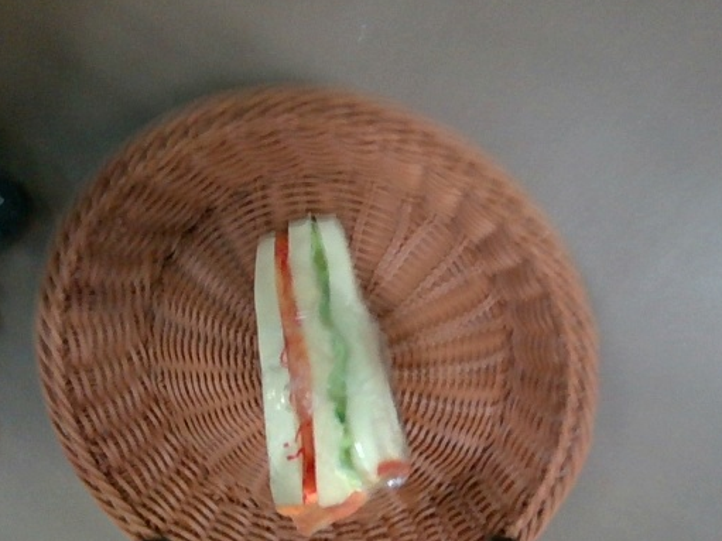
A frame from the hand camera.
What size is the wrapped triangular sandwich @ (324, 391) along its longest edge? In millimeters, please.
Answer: around 136 millimeters
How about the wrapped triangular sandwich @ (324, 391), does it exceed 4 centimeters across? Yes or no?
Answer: yes
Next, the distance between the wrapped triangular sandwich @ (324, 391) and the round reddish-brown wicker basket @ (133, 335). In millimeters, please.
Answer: around 134 millimeters
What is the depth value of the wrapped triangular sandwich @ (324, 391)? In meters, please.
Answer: around 0.244 meters
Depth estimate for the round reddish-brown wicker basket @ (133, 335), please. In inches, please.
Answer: around 12.1 inches
